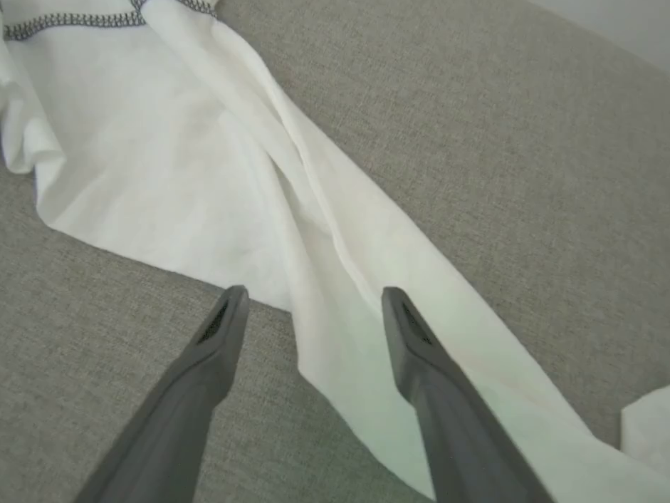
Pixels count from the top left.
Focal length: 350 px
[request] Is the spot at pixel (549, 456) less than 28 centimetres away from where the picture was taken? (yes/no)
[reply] Yes.
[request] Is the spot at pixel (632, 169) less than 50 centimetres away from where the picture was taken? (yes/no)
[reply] Yes.
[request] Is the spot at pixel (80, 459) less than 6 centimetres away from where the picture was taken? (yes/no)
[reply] No.
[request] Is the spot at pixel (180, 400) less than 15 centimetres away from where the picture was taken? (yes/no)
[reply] Yes.
